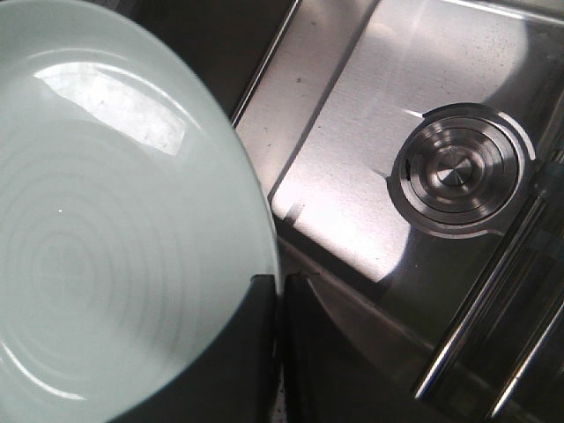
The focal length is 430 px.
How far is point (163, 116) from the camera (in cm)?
15.1
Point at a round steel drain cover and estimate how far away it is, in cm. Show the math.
Position in the image: (459, 169)
Endpoints: (423, 229), (493, 111)
Apparent span = sqrt((493 - 423)^2 + (229 - 111)^2) = 137 px
Actual span ≈ 13.4 cm
Depth = focal length * actual span / apparent span = 430 * 13.4 / 137 = 42.1 cm
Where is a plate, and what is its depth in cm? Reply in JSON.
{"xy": [137, 233], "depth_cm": 15.3}
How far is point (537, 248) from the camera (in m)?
0.374
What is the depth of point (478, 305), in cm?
40.2
